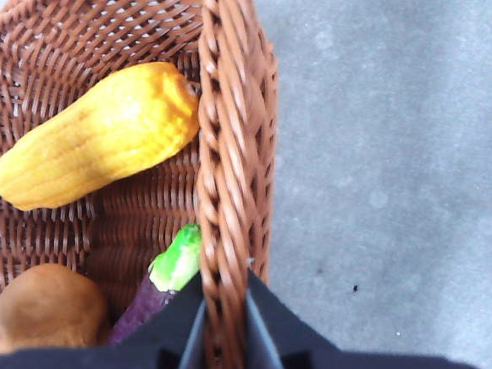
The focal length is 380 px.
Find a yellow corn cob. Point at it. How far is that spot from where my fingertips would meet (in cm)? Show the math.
Where the fingertips would meet: at (229, 276), depth ~ 13.4 cm
Yellow corn cob: at (96, 136), depth ~ 16.7 cm
Ahead = object depth - fingertip depth = 16.7 - 13.4 = 3.3 cm
Right of the fingertips ~ -5.8 cm
Down from the fingertips ~ -5.5 cm
Straight-line distance = sqrt(ahead**2 + right**2 + down**2) = sqrt(3.3**2 + (-5.8)**2 + (-5.5)**2) = 8.6 cm
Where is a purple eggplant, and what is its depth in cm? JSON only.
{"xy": [142, 309], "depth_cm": 16.1}
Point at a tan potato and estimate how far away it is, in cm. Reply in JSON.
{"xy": [49, 305], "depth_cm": 18.2}
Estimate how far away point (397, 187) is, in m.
0.247
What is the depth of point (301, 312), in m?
0.258
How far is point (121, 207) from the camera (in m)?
0.232
